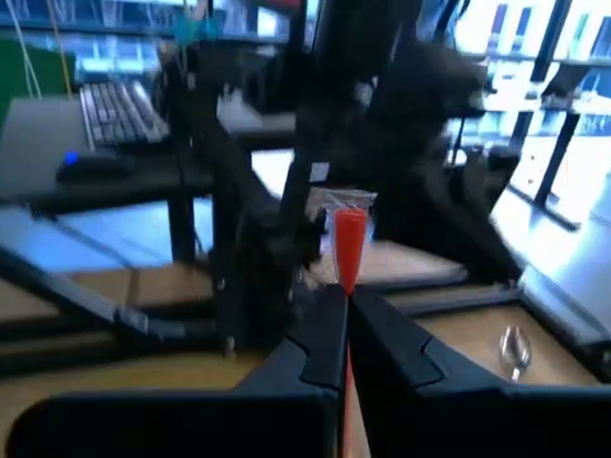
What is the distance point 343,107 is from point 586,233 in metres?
2.983

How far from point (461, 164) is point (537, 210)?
122.07 inches

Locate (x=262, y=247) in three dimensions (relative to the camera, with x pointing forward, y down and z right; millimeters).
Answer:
(429, 19, -44)

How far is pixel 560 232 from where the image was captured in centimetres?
264.3

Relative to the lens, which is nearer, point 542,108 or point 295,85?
point 295,85

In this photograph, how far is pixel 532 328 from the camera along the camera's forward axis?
549mm

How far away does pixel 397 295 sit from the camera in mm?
566

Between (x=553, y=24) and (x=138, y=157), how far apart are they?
4254mm

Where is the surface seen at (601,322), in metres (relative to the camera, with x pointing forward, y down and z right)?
(1.891, 0.440, 1.390)

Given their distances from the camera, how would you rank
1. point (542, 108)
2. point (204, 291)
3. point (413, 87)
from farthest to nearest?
point (542, 108) > point (204, 291) > point (413, 87)

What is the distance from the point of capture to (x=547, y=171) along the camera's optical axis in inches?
114.04

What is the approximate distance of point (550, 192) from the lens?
311.0cm

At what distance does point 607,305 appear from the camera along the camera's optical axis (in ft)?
6.584

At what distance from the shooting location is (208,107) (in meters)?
0.533

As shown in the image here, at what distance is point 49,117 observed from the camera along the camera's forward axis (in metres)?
0.926

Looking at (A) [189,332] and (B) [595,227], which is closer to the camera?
(A) [189,332]

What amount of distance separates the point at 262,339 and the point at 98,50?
304.8cm
